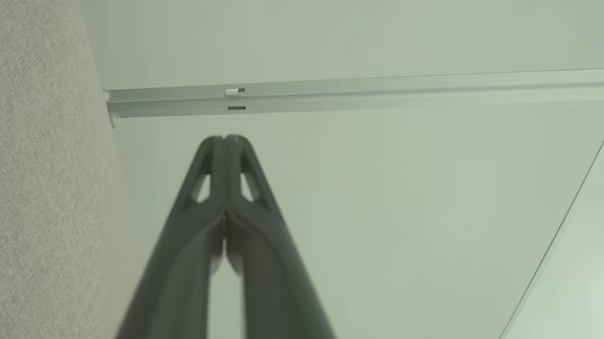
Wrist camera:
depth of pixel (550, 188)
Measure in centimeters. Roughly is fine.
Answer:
Roughly 87 centimeters from the viewpoint.
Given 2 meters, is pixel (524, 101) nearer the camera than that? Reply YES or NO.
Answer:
YES.
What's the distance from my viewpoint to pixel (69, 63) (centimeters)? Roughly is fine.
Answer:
Roughly 28 centimeters from the viewpoint.
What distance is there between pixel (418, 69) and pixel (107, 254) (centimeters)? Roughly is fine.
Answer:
The distance is about 53 centimeters.
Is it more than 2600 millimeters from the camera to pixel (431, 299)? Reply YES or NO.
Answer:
NO.
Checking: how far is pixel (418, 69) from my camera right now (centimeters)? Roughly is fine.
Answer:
Estimated at 68 centimeters.
